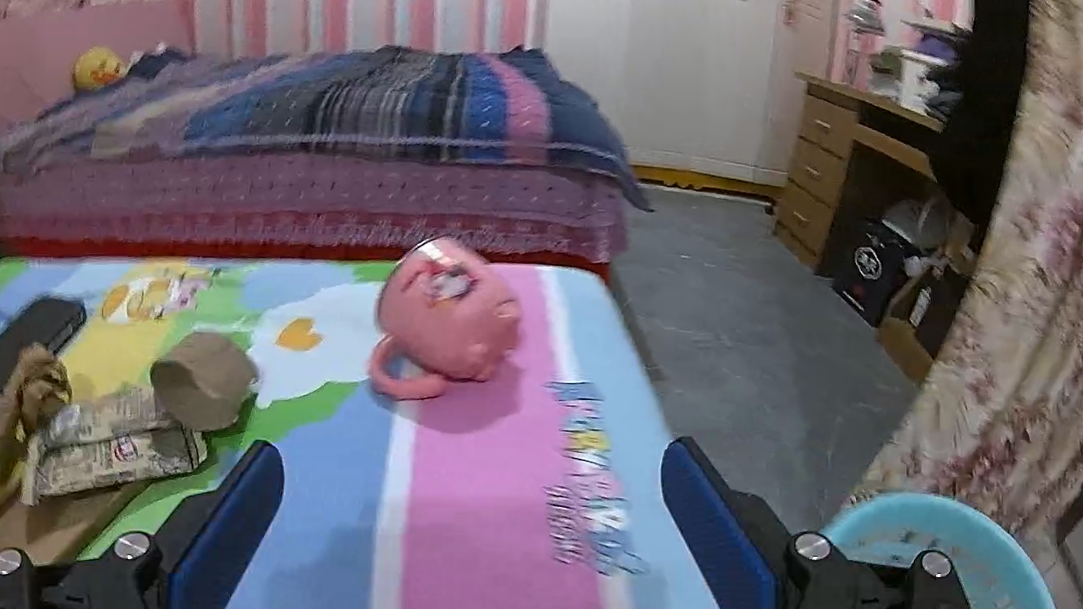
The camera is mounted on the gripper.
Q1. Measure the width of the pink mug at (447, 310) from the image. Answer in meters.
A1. 0.089 meters

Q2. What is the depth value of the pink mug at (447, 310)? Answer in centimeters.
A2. 29.1 centimeters

